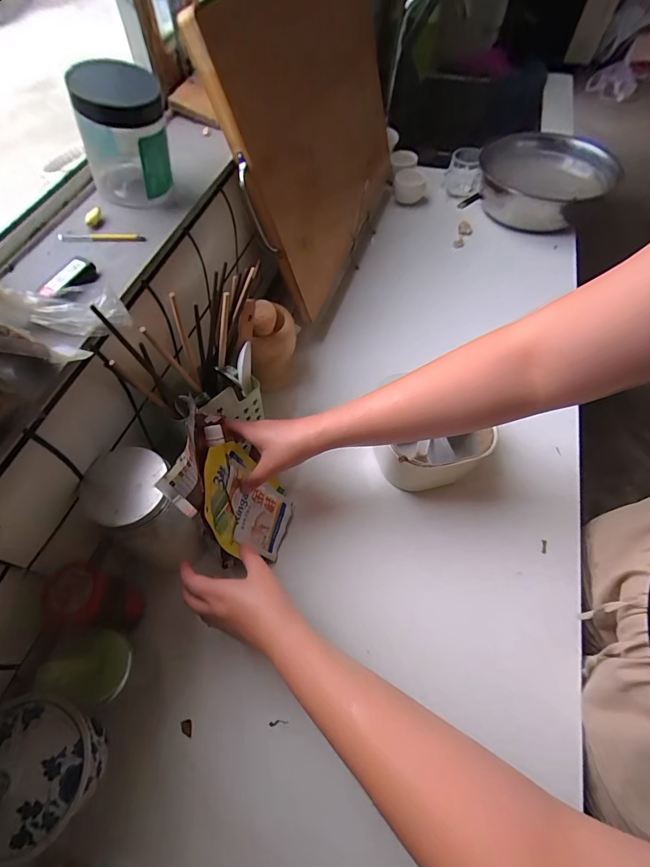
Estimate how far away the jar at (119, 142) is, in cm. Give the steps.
Edges: (104, 59), (146, 207)
Actual size ≈ 15.7 cm
Apparent size = sqrt((146 - 104)^2 + (207 - 59)^2) = 154 px
Focal length ≈ 370 px
Depth = focal length * actual size / apparent size = 370 * 15.7 / 154 = 37.7 cm
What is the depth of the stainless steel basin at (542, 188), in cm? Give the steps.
Edges: (480, 173), (622, 173)
Actual size ≈ 30.1 cm
Apparent size = 622 - 480 = 142 px
Depth = focal length * actual size / apparent size = 370 * 30.1 / 142 = 78.4 cm
